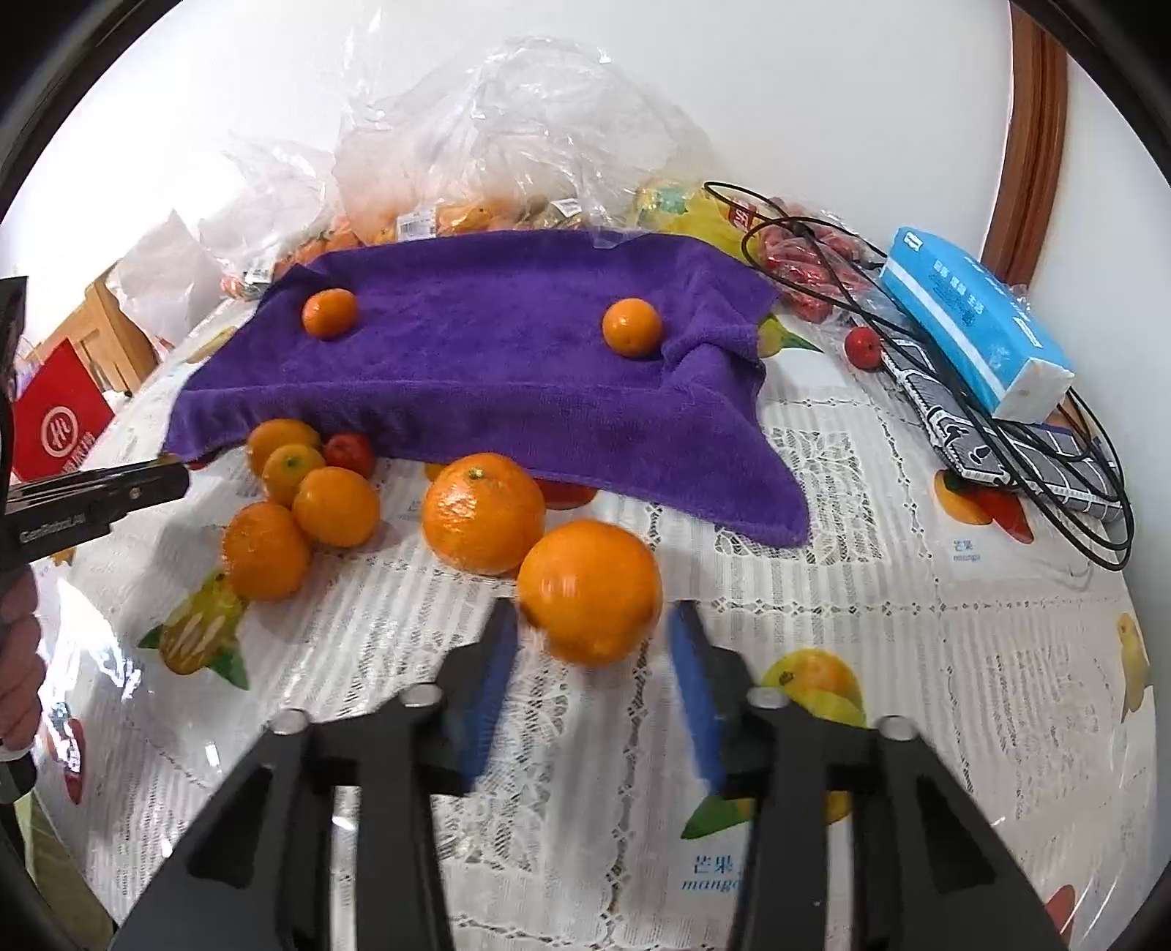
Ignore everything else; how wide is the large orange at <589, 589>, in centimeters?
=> It measures about 3.7 centimeters.
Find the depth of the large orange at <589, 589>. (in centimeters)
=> Looks like 11.2 centimeters.
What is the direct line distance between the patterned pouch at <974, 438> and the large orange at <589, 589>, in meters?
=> ~0.224 meters
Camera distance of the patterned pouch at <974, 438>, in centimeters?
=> 17.9 centimeters, roughly.
